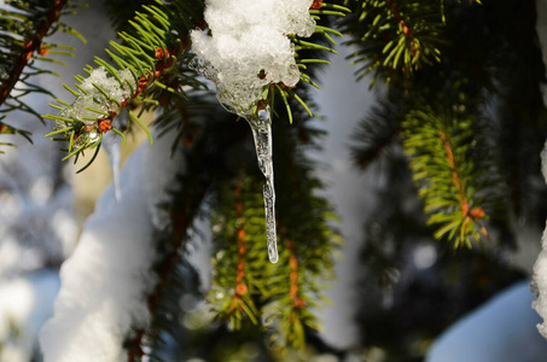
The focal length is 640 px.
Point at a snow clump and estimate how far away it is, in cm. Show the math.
Location: (98, 99)
Opposite edges: (57, 128), (128, 70)
Apparent span = √((128 − 57)² + (128 − 70)²) = 92 px
Actual span ≈ 3.4 cm
Distance from the camera = focal length × actual span ÷ apparent span = 640 × 3.4 ÷ 92 = 23.7 cm
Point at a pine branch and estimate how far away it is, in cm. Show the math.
Location: (239, 257)
Opposite edges: (234, 328), (244, 179)
Apparent span = √((244 − 234)² + (328 − 179)²) = 149 px
Actual span ≈ 8.6 cm
Distance from the camera = focal length × actual span ÷ apparent span = 640 × 8.6 ÷ 149 = 36.9 cm
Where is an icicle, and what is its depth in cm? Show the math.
Location: (267, 170)
Opposite edges: (260, 110), (274, 262)
Apparent span = √((274 − 260)² + (262 − 110)²) = 153 px
Actual span ≈ 6.4 cm
Distance from the camera = focal length × actual span ÷ apparent span = 640 × 6.4 ÷ 153 = 26.8 cm
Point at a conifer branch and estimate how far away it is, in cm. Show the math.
Location: (447, 174)
Opposite edges: (426, 107), (470, 246)
Apparent span = √((470 − 426)² + (246 − 107)²) = 146 px
Actual span ≈ 7.7 cm
Distance from the camera = focal length × actual span ÷ apparent span = 640 × 7.7 ÷ 146 = 33.8 cm
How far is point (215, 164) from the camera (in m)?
0.378
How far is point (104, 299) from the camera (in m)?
0.358
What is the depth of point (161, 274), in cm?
36.3
